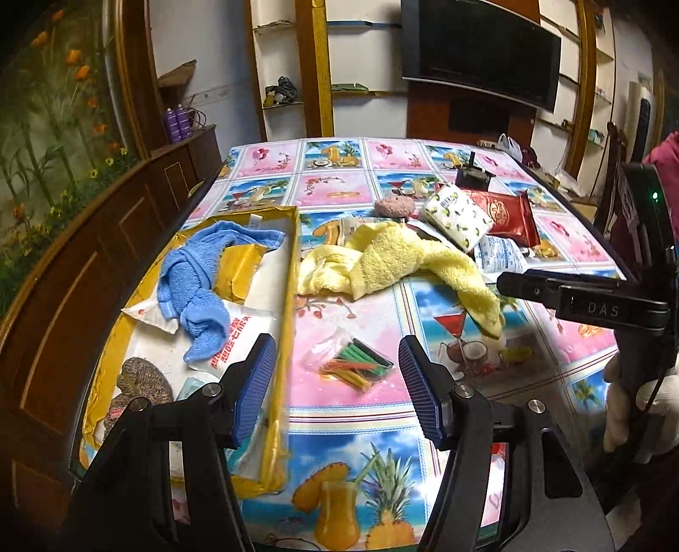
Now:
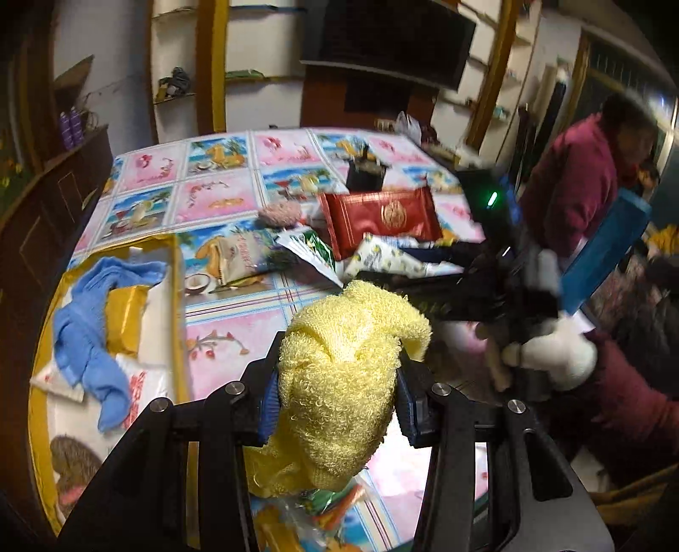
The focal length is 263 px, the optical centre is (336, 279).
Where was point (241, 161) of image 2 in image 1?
[356, 162]
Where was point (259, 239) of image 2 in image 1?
hidden
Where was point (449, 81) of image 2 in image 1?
[544, 101]
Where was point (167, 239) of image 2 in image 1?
[288, 211]
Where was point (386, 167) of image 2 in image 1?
[491, 175]
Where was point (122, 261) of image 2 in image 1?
[240, 226]
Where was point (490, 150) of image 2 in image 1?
[587, 177]
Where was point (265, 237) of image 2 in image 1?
hidden
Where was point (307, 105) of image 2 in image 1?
[412, 121]
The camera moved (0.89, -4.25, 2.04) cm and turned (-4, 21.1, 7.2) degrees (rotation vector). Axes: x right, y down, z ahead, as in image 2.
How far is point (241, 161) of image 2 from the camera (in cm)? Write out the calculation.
In image 1: (356, 162)
Lens distortion: too large to triangulate
Depth ≈ 44.5 cm
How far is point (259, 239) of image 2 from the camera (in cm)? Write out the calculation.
In image 1: hidden, so can't triangulate
Depth ≈ 29.1 cm
